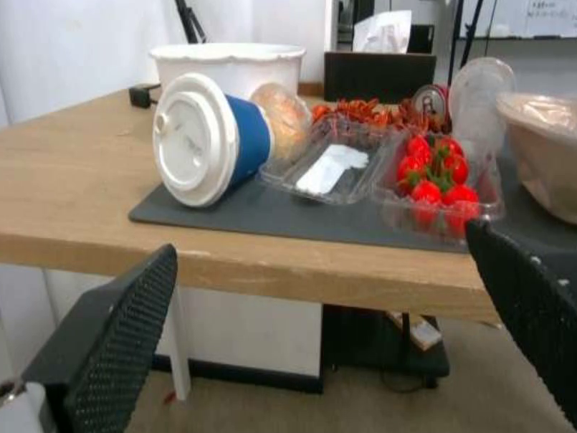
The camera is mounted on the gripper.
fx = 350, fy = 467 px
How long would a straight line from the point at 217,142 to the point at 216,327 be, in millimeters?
880 millimeters
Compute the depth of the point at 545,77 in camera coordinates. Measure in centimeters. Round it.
260 centimeters
